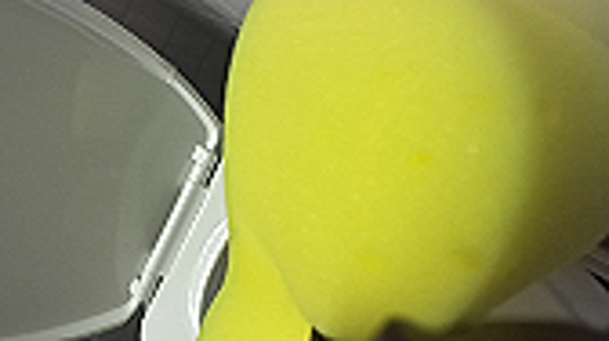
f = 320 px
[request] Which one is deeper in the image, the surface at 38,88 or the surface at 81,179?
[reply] The surface at 81,179
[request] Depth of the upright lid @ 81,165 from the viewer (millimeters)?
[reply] 333 millimetres
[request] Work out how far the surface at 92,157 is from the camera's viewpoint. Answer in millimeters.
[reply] 335 millimetres
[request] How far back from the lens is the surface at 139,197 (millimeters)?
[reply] 378 millimetres
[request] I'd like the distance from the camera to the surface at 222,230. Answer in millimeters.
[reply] 380 millimetres
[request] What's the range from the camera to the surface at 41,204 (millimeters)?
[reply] 327 millimetres
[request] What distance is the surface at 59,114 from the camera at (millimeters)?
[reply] 305 millimetres
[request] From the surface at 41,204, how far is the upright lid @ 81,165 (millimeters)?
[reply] 57 millimetres
